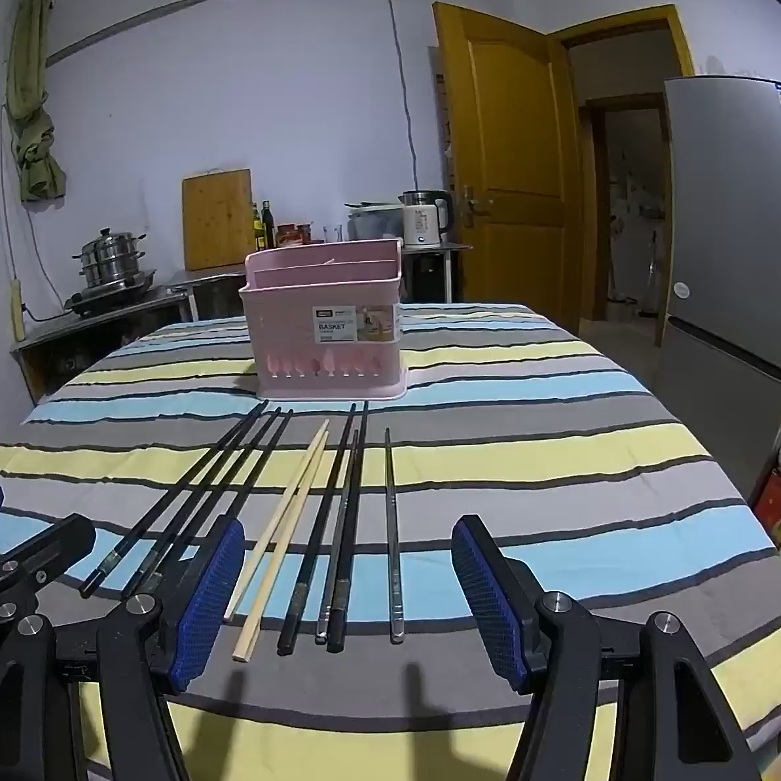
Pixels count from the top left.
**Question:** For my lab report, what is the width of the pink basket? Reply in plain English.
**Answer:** 13.8 cm, roughly.

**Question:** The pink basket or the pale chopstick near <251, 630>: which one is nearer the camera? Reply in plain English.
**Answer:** Looks like the pale chopstick.

